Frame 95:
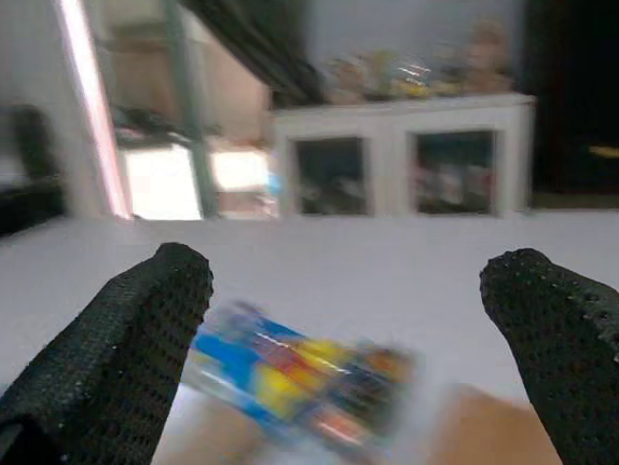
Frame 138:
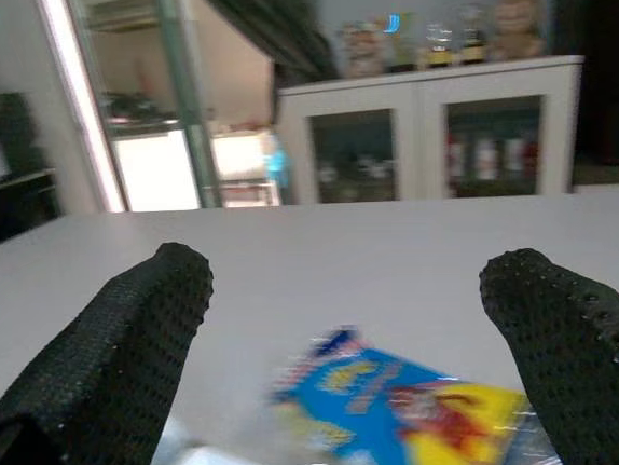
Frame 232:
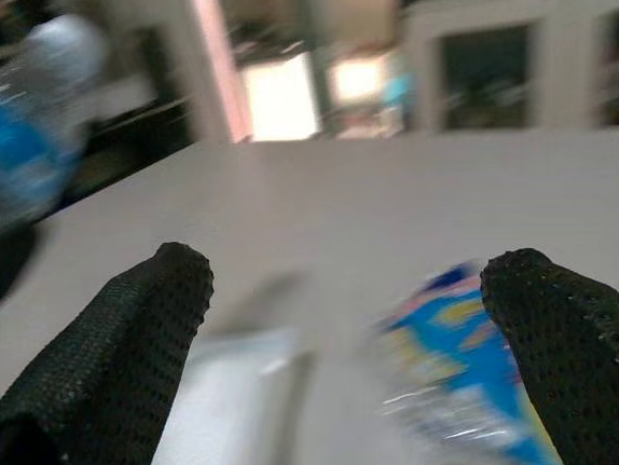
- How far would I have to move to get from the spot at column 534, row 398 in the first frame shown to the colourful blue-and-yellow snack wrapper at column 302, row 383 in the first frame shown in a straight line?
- 10.5 inches
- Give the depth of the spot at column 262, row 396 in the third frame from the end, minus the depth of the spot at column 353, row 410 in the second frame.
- 3.1 inches
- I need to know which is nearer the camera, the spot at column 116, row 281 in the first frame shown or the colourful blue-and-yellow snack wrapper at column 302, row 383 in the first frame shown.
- the spot at column 116, row 281 in the first frame shown
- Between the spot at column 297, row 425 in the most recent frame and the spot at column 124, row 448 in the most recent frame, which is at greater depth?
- the spot at column 297, row 425 in the most recent frame
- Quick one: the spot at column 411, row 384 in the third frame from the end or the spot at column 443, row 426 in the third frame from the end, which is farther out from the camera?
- the spot at column 411, row 384 in the third frame from the end
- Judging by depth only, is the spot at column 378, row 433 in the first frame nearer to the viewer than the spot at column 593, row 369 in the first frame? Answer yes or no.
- no
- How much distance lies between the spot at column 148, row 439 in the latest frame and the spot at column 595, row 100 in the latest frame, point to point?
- 43.8 inches
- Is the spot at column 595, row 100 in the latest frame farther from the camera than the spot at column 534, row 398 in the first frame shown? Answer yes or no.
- yes
